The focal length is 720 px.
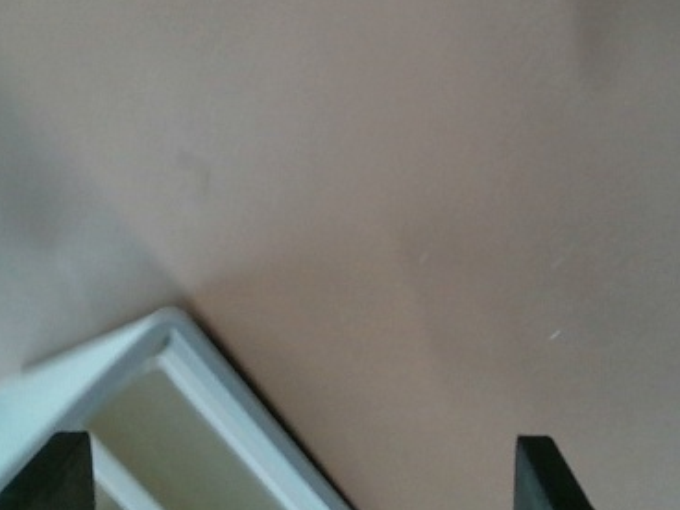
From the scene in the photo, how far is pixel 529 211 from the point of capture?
25.2cm

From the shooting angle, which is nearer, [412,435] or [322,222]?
[322,222]

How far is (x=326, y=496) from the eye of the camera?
0.452m

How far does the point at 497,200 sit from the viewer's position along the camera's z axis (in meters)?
0.257

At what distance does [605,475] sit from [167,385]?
0.252 m

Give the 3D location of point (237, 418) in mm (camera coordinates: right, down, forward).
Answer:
(-61, 96, 433)

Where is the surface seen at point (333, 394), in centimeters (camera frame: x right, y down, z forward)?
(-0.3, 7.6, 39.9)

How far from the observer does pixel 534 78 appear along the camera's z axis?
0.220 m

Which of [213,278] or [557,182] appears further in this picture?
[213,278]

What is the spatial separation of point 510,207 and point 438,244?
4.0 cm

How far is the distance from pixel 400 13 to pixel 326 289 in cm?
15.0

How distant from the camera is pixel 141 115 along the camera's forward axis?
0.345 meters

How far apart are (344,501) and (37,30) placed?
1.090 ft

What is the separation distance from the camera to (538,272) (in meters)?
0.266

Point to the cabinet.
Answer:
(215, 492)

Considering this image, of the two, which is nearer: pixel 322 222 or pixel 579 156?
pixel 579 156

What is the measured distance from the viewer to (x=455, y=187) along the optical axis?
26.4 centimetres

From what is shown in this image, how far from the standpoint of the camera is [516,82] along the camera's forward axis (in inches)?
8.83
